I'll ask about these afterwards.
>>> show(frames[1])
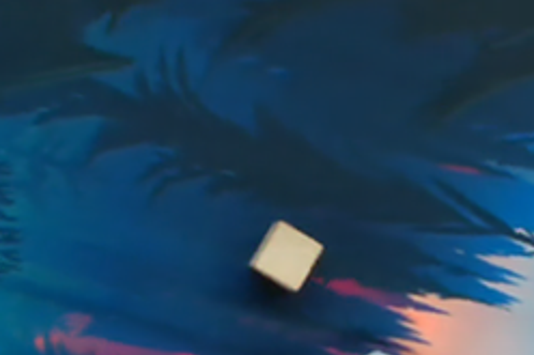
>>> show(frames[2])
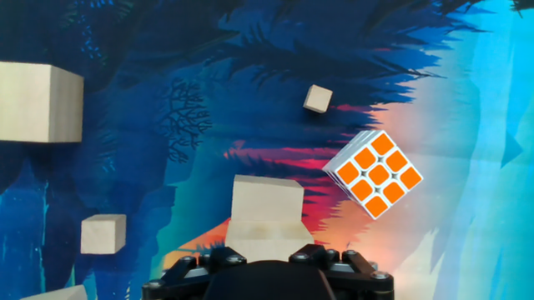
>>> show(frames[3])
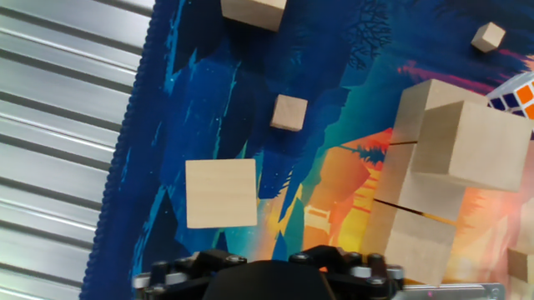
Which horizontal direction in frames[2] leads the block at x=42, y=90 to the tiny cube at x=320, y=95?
right
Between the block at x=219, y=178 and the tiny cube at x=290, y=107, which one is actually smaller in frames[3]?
the tiny cube
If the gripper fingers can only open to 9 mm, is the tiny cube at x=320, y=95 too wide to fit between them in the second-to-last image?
yes
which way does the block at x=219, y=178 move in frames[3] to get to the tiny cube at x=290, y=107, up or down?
up
